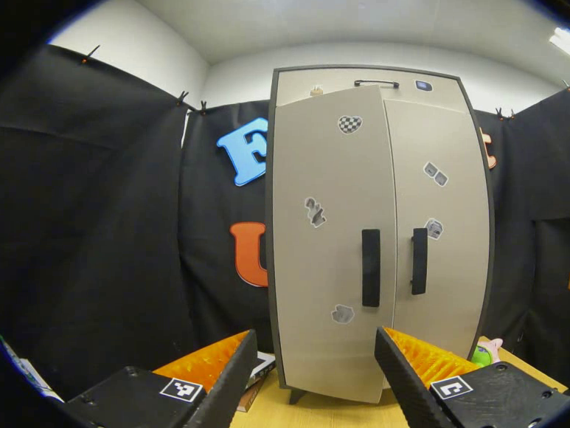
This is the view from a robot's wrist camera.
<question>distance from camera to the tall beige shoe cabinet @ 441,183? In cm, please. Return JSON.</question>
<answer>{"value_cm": 41.1}</answer>
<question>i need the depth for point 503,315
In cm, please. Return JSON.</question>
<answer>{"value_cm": 67.4}</answer>
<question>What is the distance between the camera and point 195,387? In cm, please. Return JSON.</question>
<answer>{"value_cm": 6.5}</answer>
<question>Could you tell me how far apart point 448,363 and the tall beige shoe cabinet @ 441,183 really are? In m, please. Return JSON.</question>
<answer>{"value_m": 0.448}</answer>
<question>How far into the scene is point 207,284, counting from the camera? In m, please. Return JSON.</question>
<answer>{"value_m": 1.043}</answer>
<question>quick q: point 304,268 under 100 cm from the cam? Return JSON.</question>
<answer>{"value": true}</answer>
